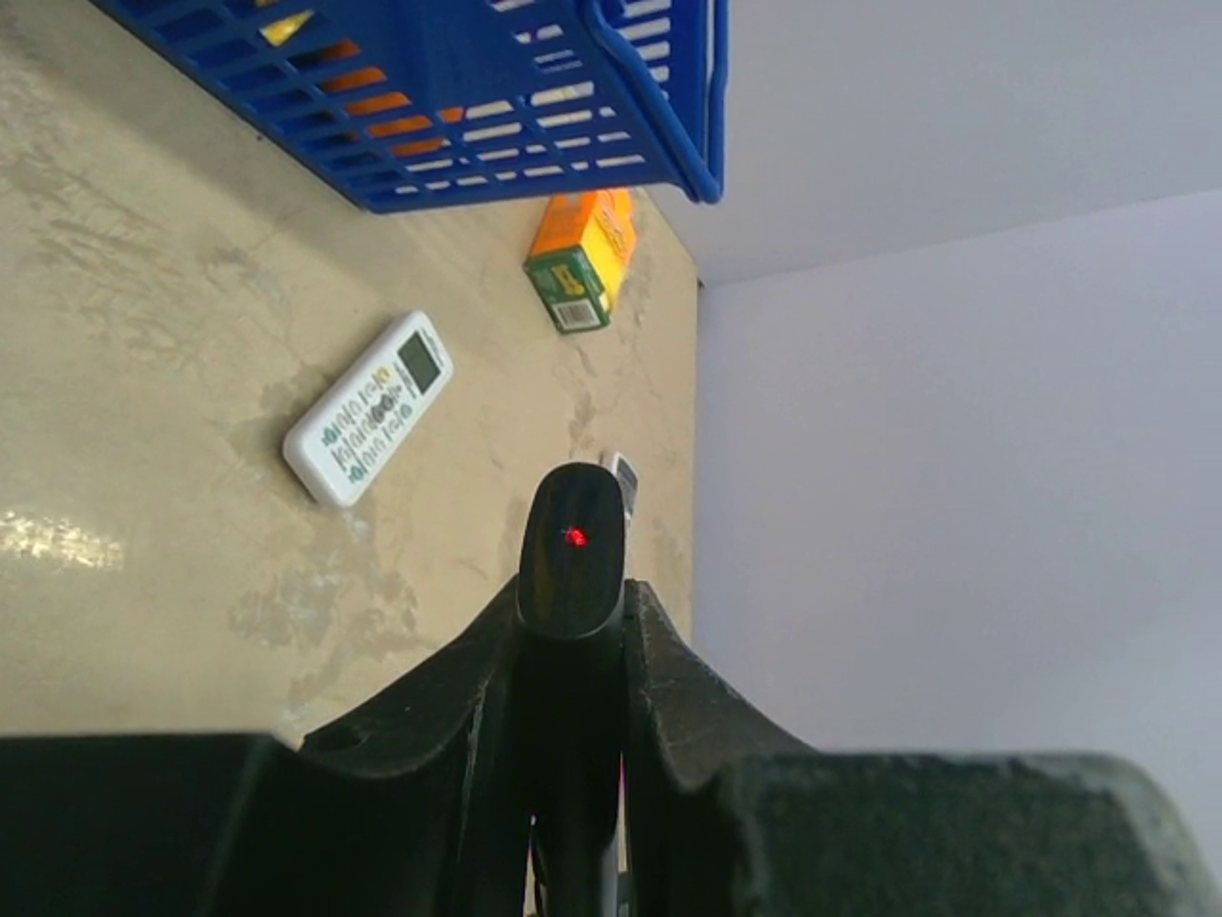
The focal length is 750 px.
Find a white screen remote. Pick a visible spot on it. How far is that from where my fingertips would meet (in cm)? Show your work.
Where the fingertips would meet: at (582, 587), depth: about 14.8 cm
White screen remote: at (358, 425), depth: about 38.6 cm
Forward = object depth - fingertip depth = 38.6 - 14.8 = 23.8 cm
Right of the fingertips: about -13.0 cm
Down from the fingertips: about -4.5 cm
Distance = sqrt(forward^2 + right^2 + down^2) = sqrt(23.8^2 + (-13.0)^2 + (-4.5)^2) = 27.5 cm
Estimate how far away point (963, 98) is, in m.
0.69
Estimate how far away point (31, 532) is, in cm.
26.5
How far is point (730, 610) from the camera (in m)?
0.89
